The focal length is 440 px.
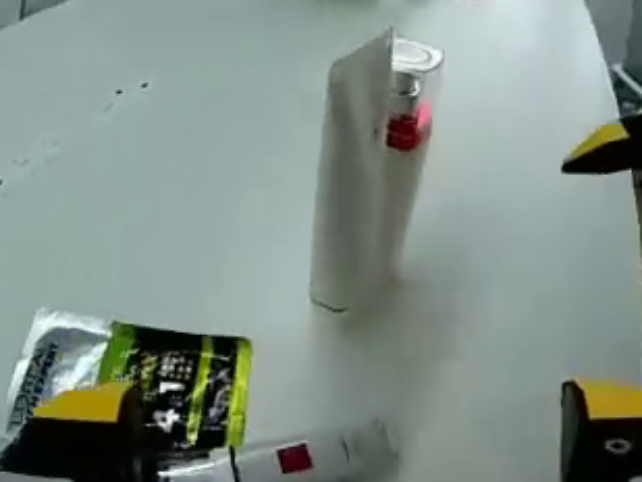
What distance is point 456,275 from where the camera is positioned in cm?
32.9

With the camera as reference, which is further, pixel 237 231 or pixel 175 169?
pixel 175 169

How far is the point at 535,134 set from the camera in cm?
48.2

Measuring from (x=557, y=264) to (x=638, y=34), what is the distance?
148.1 cm

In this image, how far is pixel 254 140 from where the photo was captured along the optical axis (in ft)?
1.433

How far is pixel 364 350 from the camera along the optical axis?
28.2 cm

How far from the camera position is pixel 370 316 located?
0.985 ft

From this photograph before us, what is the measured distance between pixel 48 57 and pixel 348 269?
2.160 feet

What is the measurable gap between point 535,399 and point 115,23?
0.848m

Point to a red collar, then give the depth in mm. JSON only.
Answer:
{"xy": [404, 134], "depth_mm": 227}

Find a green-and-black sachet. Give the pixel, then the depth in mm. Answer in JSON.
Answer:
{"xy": [156, 389], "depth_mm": 247}

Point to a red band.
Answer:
(287, 462)

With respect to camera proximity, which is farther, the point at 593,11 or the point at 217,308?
the point at 593,11

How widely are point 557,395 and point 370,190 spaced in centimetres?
19.5

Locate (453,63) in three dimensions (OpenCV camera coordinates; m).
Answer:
(0.204, -0.270, 0.613)

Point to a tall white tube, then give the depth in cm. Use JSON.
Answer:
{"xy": [354, 181], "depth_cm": 19.2}

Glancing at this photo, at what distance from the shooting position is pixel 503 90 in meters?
0.563

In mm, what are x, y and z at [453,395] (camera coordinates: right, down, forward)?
(83, 100, 260)

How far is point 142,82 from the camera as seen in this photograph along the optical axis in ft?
1.705

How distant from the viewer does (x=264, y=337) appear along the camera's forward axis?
285 mm

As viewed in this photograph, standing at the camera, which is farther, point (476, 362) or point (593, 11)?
point (593, 11)
